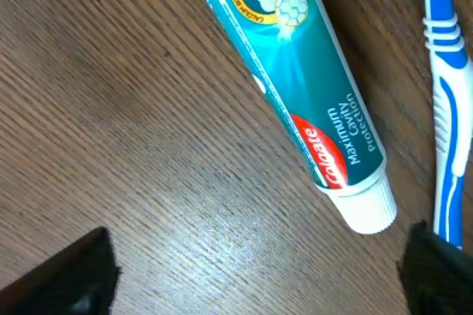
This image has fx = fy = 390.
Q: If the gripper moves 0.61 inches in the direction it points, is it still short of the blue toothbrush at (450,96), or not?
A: Yes
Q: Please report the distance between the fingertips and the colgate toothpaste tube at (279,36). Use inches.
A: It's 2 inches.
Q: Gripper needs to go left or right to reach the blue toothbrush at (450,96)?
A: Right, judging by the image.
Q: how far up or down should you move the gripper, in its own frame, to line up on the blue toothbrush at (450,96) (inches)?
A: Looks like 1 inch up.
